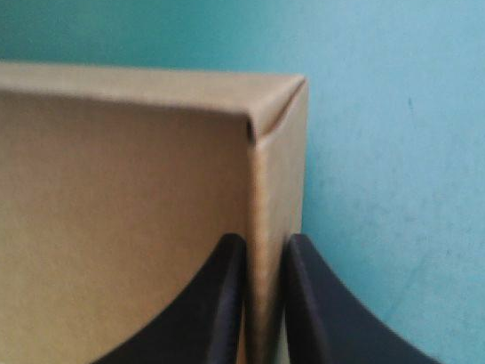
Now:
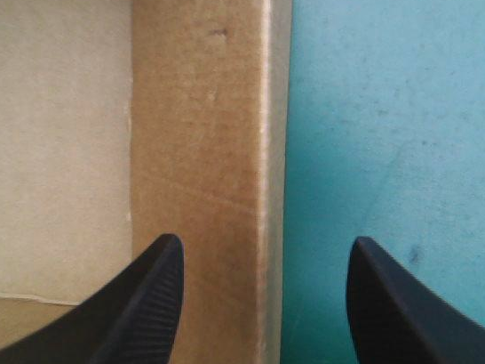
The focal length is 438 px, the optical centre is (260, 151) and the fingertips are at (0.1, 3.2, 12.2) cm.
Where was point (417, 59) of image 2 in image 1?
[444, 175]
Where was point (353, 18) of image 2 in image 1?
[385, 133]
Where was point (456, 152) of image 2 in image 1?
[479, 265]
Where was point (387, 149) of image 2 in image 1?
[412, 254]
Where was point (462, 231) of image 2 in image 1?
[484, 346]
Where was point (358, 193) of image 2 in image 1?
[381, 294]
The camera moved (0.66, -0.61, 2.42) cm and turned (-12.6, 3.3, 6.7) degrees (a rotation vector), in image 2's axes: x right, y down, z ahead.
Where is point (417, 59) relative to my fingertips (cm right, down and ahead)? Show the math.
In image 1: (444, 175)
Lens distortion: small
With the camera's turn undone = (444, 175) rotated by (12.6, -3.3, -6.7) degrees = (414, 58)
Parallax in x = 414 − 417 = -3 px, too small to triangulate
Estimated depth ≈ 22.3 cm
Right of the camera = (x − centre x) × depth ÷ focal length = (417 − 260) × 22.3 ÷ 438 = 8.0 cm
Down from the camera = (y − centre y) × depth ÷ focal length = (59 − 151) × 22.3 ÷ 438 = -4.7 cm
Offset = (right, down, depth) − fingertips = (8.0, -4.7, 22.3) − (0.1, 3.2, 12.2) = (7.9, -7.9, 10.1) cm
Would the fingertips close on that exact spot? no
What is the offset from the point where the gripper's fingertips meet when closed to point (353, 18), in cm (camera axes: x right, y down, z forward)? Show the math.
In image 1: (385, 133)
Lens distortion: small
With the camera's turn undone = (385, 133) rotated by (12.6, -3.3, -6.7) degrees = (353, 22)
Parallax in y = 22 − 18 = 4 px, too small to triangulate
Estimated depth ≈ 22.5 cm
Right of the camera = (x − centre x) × depth ÷ focal length = (353 − 260) × 22.5 ÷ 438 = 4.8 cm
Down from the camera = (y − centre y) × depth ÷ focal length = (18 − 151) × 22.5 ÷ 438 = -6.8 cm
Offset = (right, down, depth) − fingertips = (4.8, -6.8, 22.5) − (0.1, 3.2, 12.2) = (4.7, -10.0, 10.3) cm
Would the fingertips close on that exact spot? no
